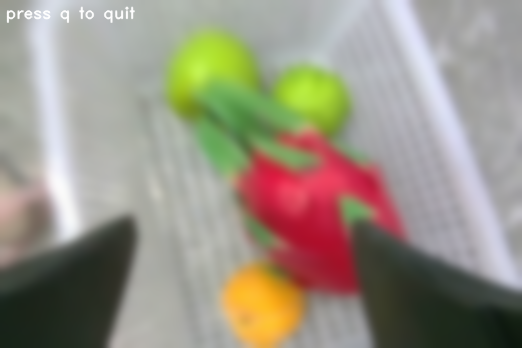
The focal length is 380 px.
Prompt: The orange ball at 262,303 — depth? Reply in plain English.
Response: Its depth is about 0.274 m.

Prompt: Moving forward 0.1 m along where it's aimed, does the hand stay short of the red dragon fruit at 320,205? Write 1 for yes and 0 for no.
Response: 0

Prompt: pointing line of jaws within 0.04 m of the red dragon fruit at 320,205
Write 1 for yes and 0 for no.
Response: 0

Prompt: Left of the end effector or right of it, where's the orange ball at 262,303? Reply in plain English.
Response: Pretty sure it's right.

